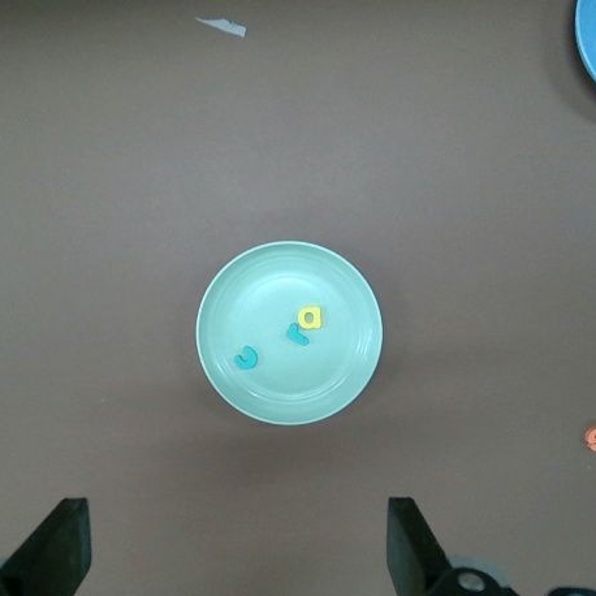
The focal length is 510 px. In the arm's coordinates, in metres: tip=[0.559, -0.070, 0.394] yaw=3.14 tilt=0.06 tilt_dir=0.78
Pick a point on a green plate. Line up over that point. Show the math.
Green plate: at (298, 383)
Going straight down, the gripper lands at: (277, 328)
Offset right in the picture ~ 0.022 m
Offset up in the picture ~ -0.061 m
Picture right, in the arm's axes = (cos(yaw), sin(yaw)) = (cos(3.14), sin(3.14)) = (-1.000, 0.002)
Picture up, in the arm's axes = (-sin(yaw), cos(yaw)) = (-0.002, -1.000)
Move = offset right * picture right + offset up * picture up = 0.022 * (-1.000, 0.002) + (-0.061) * (-0.002, -1.000) = (-0.022, 0.061) m
Target = tip + move = (0.559, -0.070) + (-0.022, 0.061) = (0.537, -0.009) m
Distance to move = sqrt((-0.022)**2 + 0.061**2) = 0.065 m
Lined up before moving (within 0.02 m)? 0.065 >= 0.02, so no
